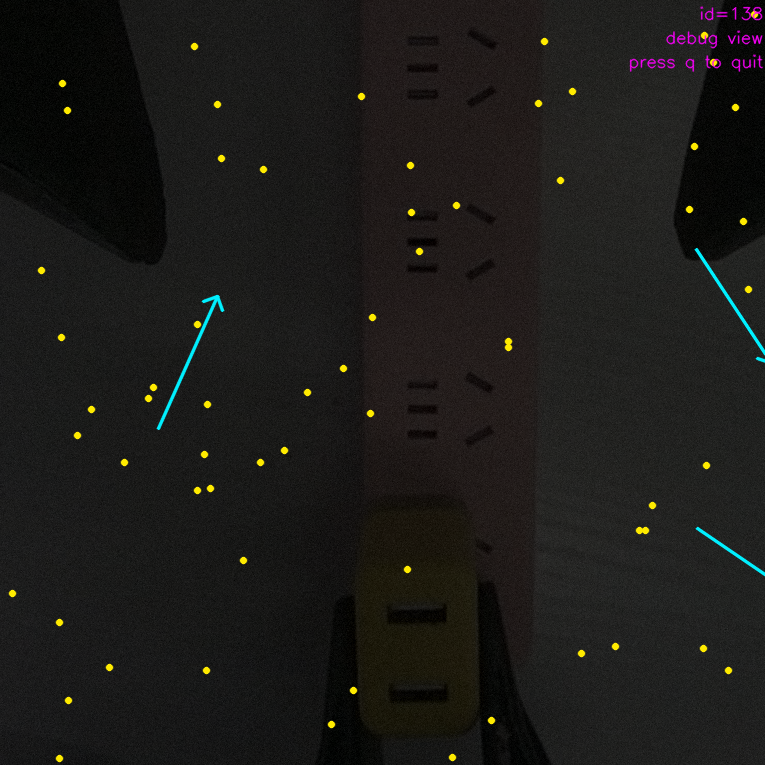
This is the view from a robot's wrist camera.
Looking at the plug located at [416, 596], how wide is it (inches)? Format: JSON {"estimate_in": 1.0}
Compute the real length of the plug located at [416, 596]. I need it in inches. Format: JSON {"estimate_in": 2.0}
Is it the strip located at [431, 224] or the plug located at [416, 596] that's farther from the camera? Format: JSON {"estimate": "strip"}
